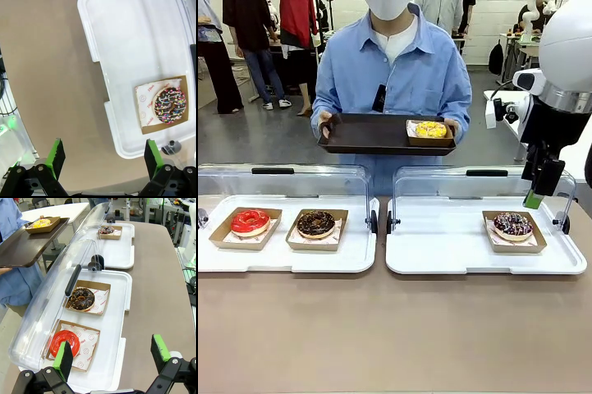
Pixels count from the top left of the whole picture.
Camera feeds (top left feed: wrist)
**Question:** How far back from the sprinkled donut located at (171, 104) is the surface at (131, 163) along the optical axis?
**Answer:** 8.3cm

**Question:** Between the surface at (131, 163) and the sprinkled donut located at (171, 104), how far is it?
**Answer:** 21.9cm

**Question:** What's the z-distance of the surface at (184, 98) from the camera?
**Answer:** 33.6cm

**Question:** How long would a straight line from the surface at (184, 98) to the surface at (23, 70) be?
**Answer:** 42.3cm

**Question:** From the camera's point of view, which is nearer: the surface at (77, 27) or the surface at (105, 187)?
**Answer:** the surface at (77, 27)

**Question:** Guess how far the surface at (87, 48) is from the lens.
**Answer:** 34.4cm

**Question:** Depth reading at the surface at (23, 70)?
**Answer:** 35.3cm

